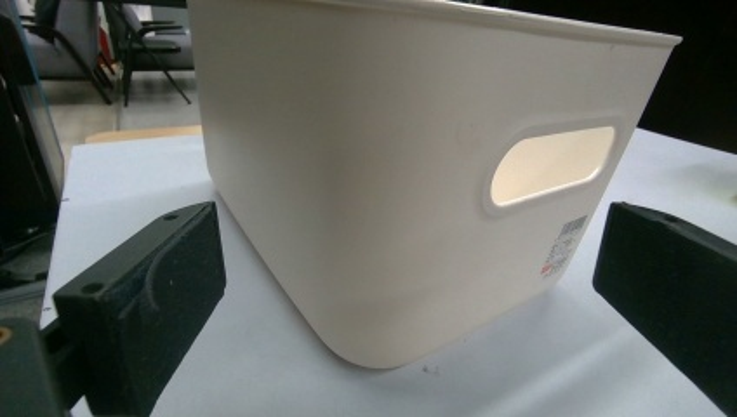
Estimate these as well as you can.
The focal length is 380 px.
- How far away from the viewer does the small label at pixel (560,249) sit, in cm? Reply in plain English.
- Along the camera's viewing axis, the small label at pixel (560,249) is 20.5 cm out.
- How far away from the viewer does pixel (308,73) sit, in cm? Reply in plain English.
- Along the camera's viewing axis, pixel (308,73) is 12.2 cm out.
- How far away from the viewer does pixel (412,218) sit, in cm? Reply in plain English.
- Along the camera's viewing axis, pixel (412,218) is 12.8 cm out.
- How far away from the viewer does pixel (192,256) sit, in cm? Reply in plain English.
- Along the camera's viewing axis, pixel (192,256) is 7.9 cm out.
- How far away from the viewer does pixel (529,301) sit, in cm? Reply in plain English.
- Along the camera's viewing axis, pixel (529,301) is 23.0 cm out.
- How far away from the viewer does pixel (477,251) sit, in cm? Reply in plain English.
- Along the camera's viewing axis, pixel (477,251) is 15.7 cm out.
